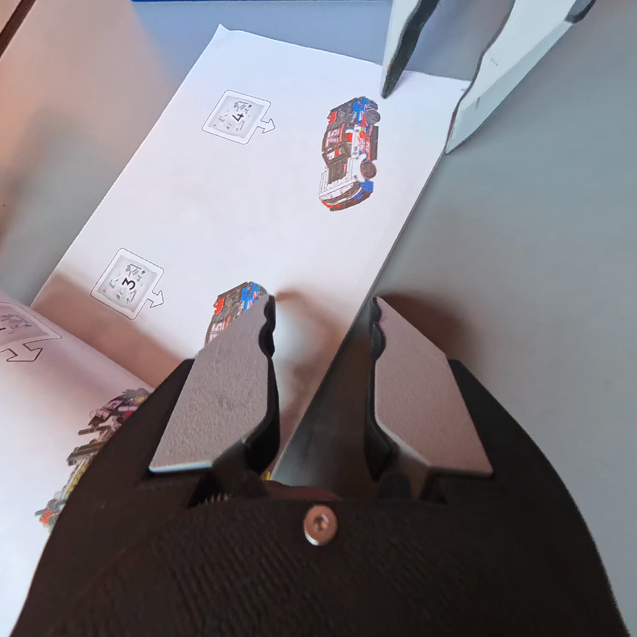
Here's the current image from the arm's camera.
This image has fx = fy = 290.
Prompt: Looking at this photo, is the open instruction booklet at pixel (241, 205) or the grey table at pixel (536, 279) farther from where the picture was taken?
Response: The more distant is the open instruction booklet.

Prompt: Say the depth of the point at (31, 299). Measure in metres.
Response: 0.198 metres.

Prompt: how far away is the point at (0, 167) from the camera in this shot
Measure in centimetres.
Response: The depth is 23.8 centimetres.

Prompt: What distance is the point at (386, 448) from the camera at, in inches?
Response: It's 2.7 inches away.

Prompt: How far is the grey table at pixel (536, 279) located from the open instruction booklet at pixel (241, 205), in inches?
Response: 6.7 inches

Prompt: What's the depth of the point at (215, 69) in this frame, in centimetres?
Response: About 21.7 centimetres from the camera.

